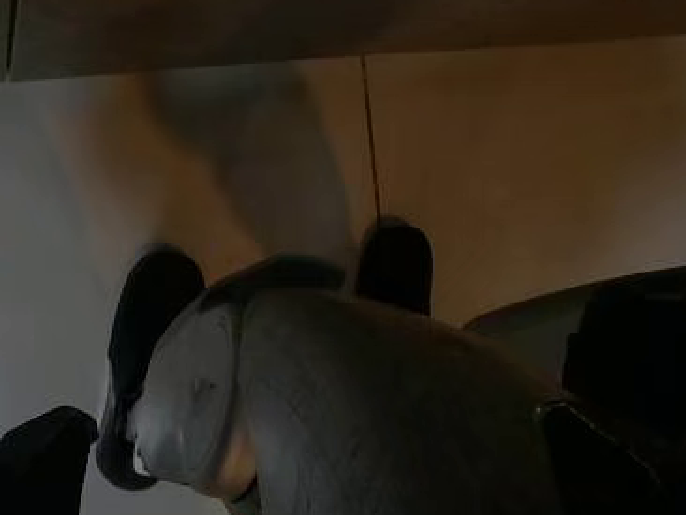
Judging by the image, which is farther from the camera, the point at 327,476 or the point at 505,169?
the point at 505,169

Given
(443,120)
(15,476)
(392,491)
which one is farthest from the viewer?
(443,120)

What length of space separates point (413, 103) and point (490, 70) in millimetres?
85

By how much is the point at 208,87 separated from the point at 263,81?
4.5cm

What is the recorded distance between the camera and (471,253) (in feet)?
2.240

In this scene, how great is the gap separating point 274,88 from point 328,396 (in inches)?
19.03

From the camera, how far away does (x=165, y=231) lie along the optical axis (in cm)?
59.0

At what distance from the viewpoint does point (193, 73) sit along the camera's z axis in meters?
0.596

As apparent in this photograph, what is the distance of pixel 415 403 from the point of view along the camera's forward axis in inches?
6.07

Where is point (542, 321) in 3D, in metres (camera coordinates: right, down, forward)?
(0.124, 0.040, 0.488)

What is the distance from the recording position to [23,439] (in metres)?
0.093

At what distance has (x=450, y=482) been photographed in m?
0.132

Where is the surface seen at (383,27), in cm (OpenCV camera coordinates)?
(2.4, -14.1, 48.8)

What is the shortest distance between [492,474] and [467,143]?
568mm

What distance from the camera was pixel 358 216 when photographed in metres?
0.661

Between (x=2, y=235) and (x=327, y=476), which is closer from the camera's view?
(x=327, y=476)

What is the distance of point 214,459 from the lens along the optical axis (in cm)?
28.0

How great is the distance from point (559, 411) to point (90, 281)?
51.7 centimetres

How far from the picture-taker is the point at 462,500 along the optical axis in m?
0.128

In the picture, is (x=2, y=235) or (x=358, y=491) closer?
(x=358, y=491)

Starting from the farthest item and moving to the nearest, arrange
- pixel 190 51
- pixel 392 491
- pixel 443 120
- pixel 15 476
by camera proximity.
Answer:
pixel 443 120 > pixel 190 51 > pixel 392 491 > pixel 15 476

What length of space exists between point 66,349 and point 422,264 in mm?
295

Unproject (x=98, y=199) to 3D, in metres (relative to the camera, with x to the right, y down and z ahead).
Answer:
(-0.186, -0.045, 0.572)
